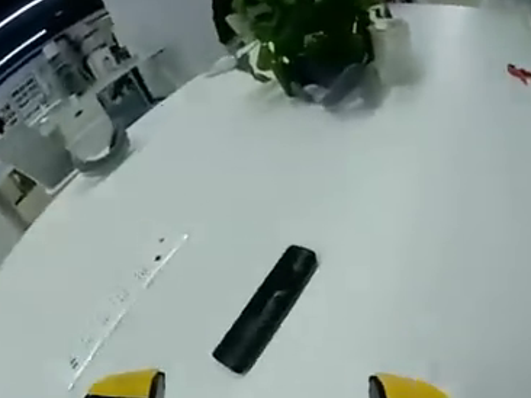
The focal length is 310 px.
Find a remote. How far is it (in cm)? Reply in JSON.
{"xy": [266, 308], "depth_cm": 30.5}
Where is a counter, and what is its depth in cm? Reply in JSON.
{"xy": [472, 227], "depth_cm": 29.2}
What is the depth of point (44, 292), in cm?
46.4
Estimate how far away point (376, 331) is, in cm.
26.0
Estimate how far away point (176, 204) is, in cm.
49.5
